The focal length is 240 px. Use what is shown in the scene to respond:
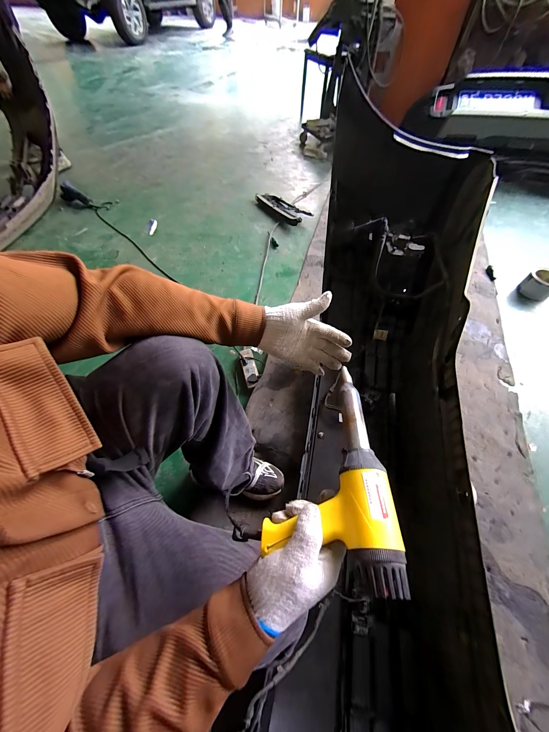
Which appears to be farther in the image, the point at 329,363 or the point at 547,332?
the point at 547,332

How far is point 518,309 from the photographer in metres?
1.196

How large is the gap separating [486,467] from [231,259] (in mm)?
1443

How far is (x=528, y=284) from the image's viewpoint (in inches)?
46.64

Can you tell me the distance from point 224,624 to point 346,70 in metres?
1.239

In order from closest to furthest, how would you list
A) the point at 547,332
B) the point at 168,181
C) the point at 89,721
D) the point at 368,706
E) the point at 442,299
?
the point at 89,721 → the point at 368,706 → the point at 442,299 → the point at 547,332 → the point at 168,181

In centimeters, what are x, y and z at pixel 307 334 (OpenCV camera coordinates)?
(6.3, -5.8, 46.5)

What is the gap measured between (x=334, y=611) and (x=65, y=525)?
64.4cm

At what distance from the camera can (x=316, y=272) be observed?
1355 millimetres

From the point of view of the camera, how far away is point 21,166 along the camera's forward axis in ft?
5.103

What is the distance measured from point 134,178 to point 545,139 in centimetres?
289.0

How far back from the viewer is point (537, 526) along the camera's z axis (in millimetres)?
668

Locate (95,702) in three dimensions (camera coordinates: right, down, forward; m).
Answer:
(-0.181, 0.340, 0.236)

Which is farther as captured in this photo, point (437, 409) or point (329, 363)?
point (437, 409)

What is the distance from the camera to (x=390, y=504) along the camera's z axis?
0.283 m

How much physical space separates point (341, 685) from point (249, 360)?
0.862 meters

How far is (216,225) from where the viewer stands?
63.97 inches

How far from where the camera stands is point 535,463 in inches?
30.17

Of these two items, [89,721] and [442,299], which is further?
[442,299]

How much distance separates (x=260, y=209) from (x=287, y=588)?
6.411 feet

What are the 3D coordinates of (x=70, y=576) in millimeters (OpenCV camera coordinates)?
(-164, 169, 190)

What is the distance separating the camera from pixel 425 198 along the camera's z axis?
33.84 inches

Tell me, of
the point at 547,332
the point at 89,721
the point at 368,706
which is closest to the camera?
the point at 89,721
